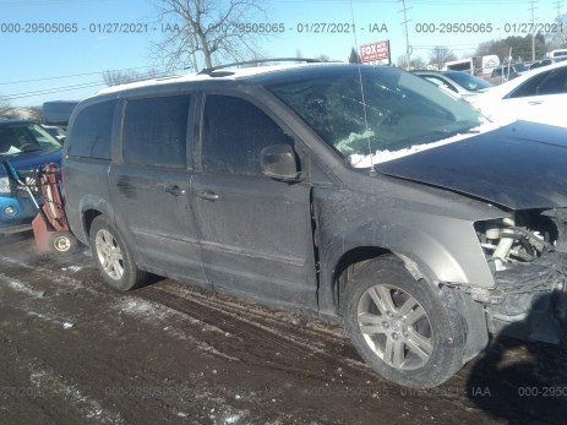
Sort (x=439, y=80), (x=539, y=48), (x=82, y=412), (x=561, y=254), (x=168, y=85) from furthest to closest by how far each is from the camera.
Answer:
(x=539, y=48), (x=439, y=80), (x=168, y=85), (x=82, y=412), (x=561, y=254)

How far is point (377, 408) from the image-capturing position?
3086mm

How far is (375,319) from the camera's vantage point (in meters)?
3.26

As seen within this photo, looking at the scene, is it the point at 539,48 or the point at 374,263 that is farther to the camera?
the point at 539,48

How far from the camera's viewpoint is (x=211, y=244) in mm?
4188

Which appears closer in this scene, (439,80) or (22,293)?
(22,293)

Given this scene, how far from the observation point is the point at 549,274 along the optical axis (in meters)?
2.81

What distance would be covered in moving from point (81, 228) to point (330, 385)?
11.6ft

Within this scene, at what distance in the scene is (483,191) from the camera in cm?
284

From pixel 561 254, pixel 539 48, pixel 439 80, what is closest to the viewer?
pixel 561 254

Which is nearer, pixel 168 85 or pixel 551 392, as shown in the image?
pixel 551 392

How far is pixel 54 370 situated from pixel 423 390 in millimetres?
2667

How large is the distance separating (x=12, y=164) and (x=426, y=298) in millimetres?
6993

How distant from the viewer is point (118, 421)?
3303 millimetres

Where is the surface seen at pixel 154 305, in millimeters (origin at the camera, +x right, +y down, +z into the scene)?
(-1190, 864, 5141)

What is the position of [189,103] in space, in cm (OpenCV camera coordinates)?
(-71, -82, 426)

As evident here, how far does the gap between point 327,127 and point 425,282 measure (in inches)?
47.2

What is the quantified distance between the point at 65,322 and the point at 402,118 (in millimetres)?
3444

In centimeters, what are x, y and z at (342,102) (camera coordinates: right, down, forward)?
(40, -75, 383)

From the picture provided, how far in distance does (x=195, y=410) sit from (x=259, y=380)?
463 mm

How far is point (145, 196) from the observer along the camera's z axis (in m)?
4.66

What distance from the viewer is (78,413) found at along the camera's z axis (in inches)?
136

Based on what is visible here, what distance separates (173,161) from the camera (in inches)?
172
